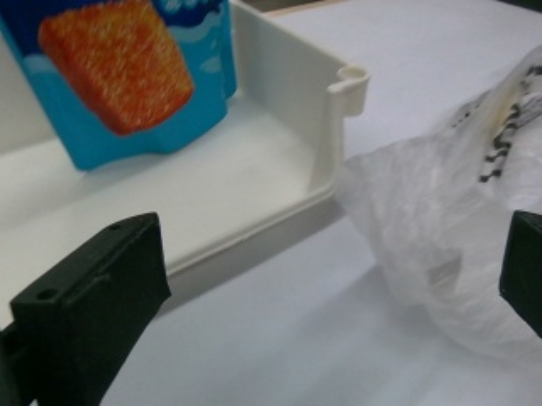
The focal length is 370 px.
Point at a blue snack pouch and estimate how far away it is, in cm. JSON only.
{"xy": [126, 63], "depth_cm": 23.5}
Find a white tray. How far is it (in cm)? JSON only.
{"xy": [21, 207], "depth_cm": 24.7}
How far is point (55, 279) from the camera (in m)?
0.06
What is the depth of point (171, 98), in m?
0.27
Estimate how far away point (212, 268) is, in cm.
21.9
